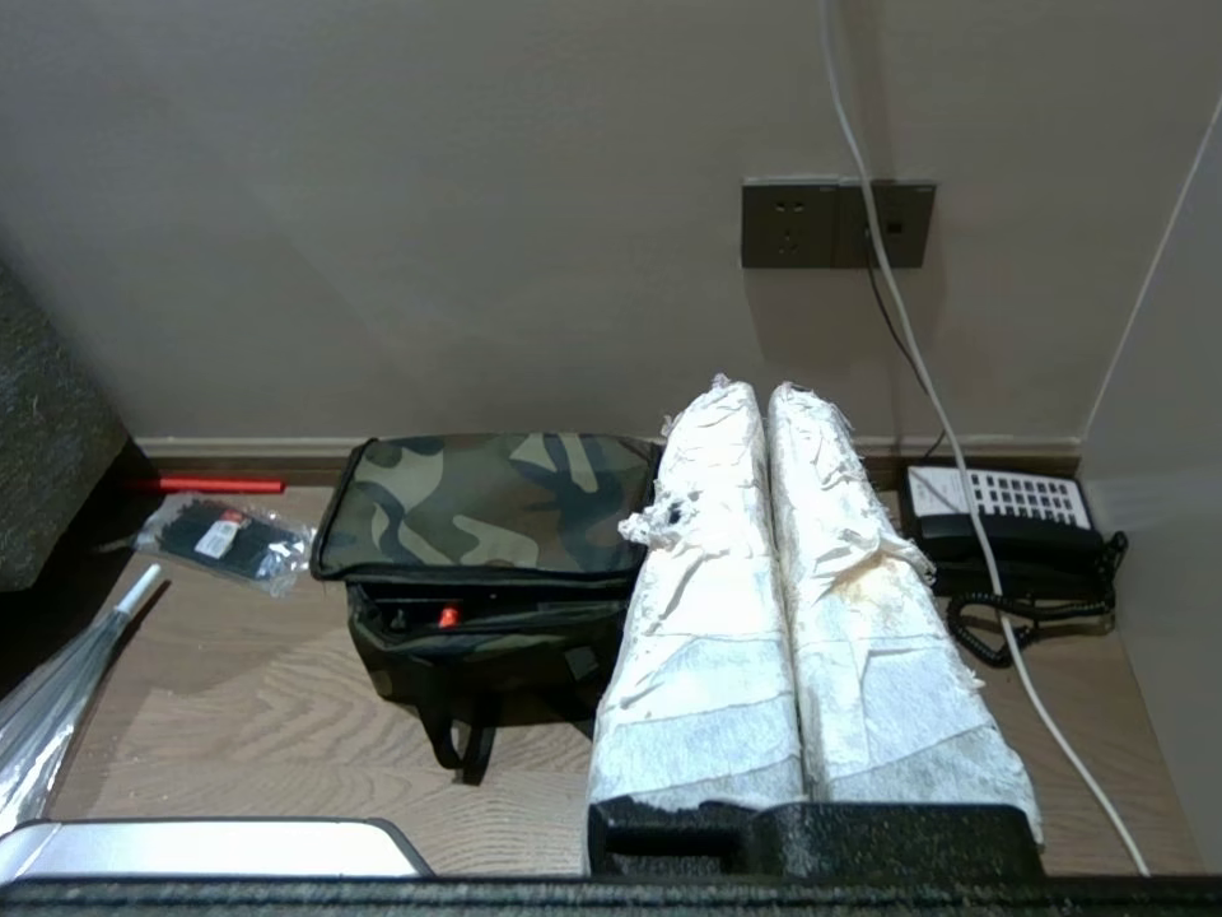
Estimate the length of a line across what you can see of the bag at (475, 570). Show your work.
Actual span ~ 33.0 cm
Endpoints: (447, 767), (496, 434)
Span in pixels = sqrt((496 - 447)**2 + (767 - 434)**2) = 337 px
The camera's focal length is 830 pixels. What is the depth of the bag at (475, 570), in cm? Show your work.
Distance = focal length * actual span / span in pixels = 830 * 33.0 / 337 = 81.3 cm
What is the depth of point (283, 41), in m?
0.68
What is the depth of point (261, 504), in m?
1.05
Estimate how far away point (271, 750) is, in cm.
82.9
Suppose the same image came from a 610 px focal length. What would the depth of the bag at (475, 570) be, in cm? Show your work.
Distance = focal length * actual span / span in pixels = 610 * 33.0 / 337 = 59.7 cm
